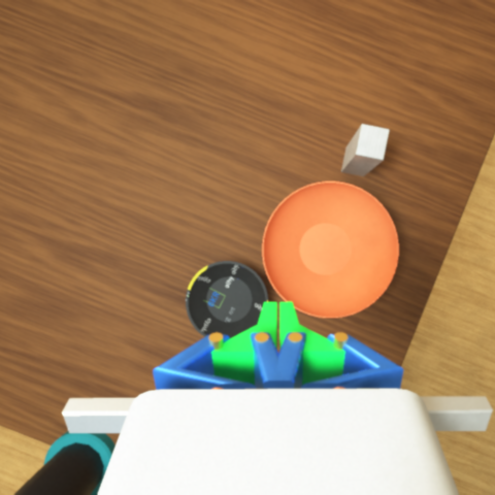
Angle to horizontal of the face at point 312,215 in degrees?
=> About 39°.
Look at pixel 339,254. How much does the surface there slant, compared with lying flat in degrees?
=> About 0°.
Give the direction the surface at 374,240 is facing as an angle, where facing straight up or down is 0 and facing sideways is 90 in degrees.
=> About 47°.
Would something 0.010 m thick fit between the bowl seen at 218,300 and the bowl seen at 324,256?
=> Yes.
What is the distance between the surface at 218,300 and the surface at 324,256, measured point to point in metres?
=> About 0.150 m.
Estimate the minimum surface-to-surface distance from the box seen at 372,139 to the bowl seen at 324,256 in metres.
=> About 0.023 m.
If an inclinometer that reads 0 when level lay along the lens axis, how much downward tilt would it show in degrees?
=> About 85°.
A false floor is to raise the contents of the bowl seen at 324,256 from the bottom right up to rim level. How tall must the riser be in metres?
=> About 0.059 m.
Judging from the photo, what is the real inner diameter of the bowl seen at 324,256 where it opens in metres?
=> About 0.157 m.
